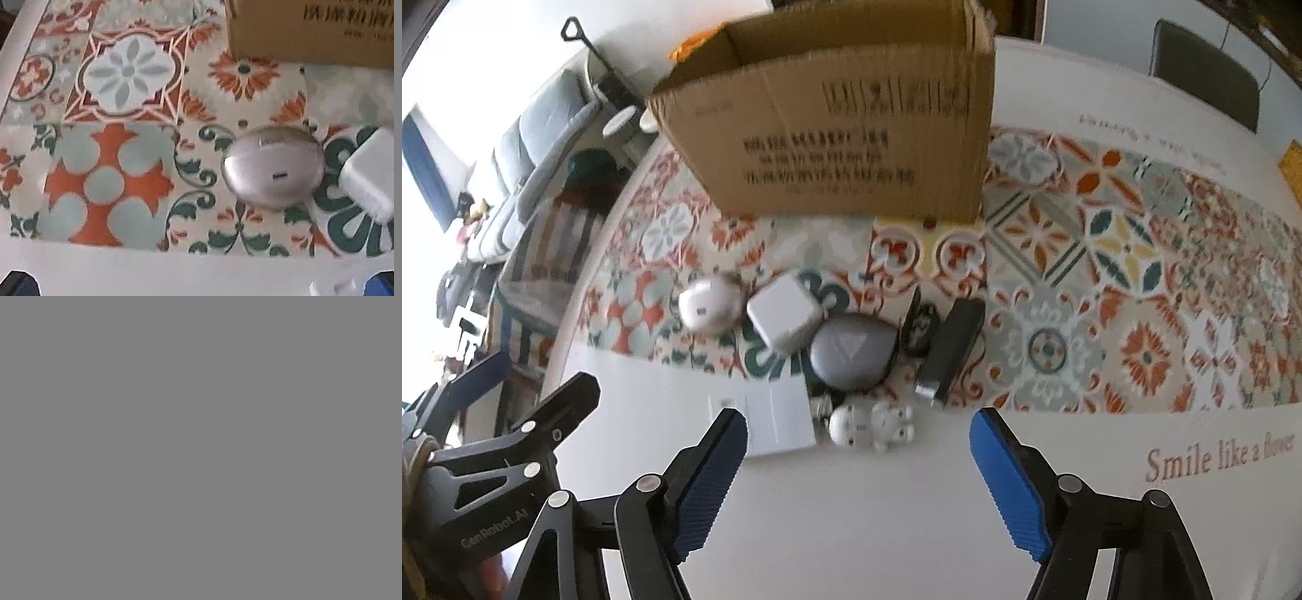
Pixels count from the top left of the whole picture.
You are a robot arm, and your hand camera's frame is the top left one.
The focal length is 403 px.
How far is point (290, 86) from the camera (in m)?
0.290
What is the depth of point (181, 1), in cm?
34.8
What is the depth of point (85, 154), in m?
0.281
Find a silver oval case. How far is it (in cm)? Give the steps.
Pixel: (271, 166)
Edges: (222, 168), (323, 168)
Span in the image = 323 - 222 = 101 px
Actual span ≈ 6.1 cm
Depth = focal length · actual span / span in the image = 403 · 6.1 / 101 = 24.3 cm
